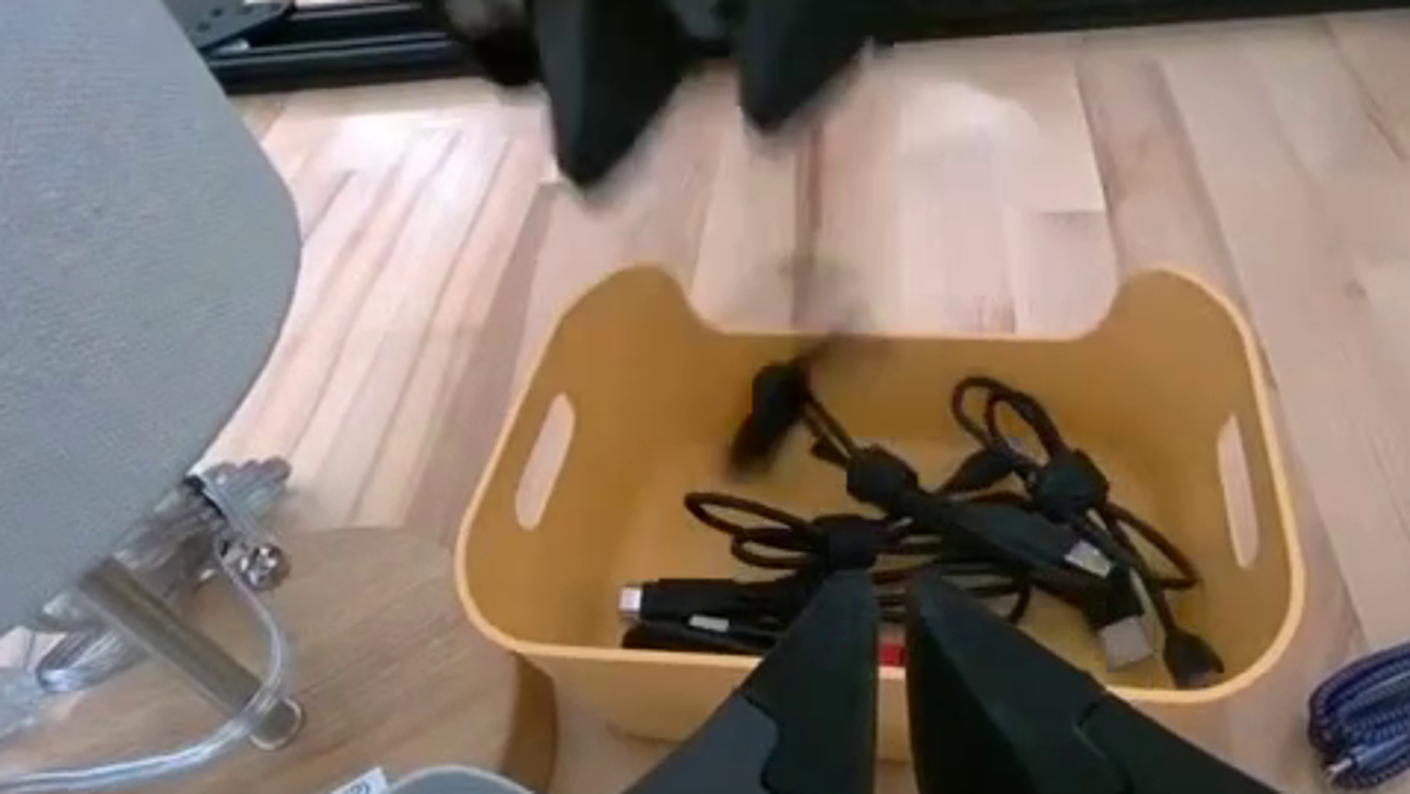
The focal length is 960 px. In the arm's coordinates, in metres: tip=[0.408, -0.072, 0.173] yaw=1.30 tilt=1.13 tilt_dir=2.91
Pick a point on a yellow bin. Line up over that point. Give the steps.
Yellow bin: at (529, 574)
Going straight down, the gripper lands: below the picture
Gap right in the picture ~ -0.102 m
Gap up in the picture ~ 0.108 m
Picture right, in the arm's axes = (cos(yaw), sin(yaw)) = (cos(1.30), sin(1.30)) = (0.267, 0.964)
Picture up, in the arm's axes = (-sin(yaw), cos(yaw)) = (-0.964, 0.267)
Move = gap right * picture right + gap up * picture up = -0.102 * (0.267, 0.964) + 0.108 * (-0.964, 0.267) = (-0.131, -0.069) m
New position = tip + move = (0.408, -0.072) + (-0.131, -0.069) = (0.277, -0.141) m
Distance to move = sqrt((-0.131)**2 + (-0.069)**2) = 0.148 m
Lined up to begin with (within 0.02 m)? 0.148 >= 0.02, so no
